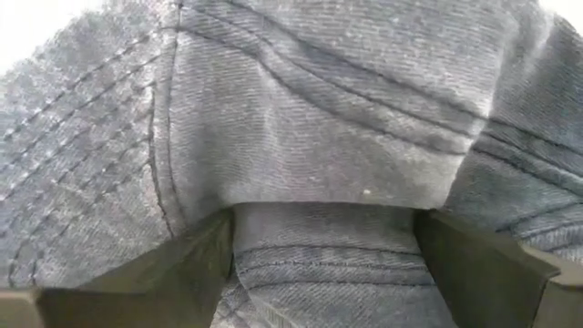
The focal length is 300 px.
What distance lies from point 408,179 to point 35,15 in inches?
4.61

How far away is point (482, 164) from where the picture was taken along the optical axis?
0.289 ft

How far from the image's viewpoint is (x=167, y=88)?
8.7 cm

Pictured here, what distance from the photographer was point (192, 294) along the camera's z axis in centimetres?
7.4

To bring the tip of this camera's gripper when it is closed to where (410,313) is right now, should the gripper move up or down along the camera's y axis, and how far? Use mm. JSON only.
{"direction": "down", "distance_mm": 28}

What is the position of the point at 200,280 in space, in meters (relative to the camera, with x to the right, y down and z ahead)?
(-0.025, 0.030, 0.079)

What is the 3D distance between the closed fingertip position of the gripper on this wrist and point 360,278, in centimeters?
2.5

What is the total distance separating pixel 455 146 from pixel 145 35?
95 millimetres

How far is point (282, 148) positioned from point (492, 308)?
0.219 ft

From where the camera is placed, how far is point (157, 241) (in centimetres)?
9.5

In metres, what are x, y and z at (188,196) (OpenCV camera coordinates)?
(-0.034, 0.009, 0.094)

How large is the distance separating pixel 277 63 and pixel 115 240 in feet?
0.245

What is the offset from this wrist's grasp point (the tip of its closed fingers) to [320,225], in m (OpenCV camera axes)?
(-0.001, 0.000, -0.012)

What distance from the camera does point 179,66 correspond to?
0.085 metres

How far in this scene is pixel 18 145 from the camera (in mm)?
87

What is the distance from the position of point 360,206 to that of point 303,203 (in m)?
0.019

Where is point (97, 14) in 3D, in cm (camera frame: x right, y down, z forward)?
(-5.5, -4.2, 8.1)

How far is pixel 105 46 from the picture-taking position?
0.084 meters

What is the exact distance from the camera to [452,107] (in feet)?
0.267

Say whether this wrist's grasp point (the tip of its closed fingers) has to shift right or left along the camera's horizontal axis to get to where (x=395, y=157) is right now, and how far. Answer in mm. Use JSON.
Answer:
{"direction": "right", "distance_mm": 19}

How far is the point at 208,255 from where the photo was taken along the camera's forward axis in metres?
0.083
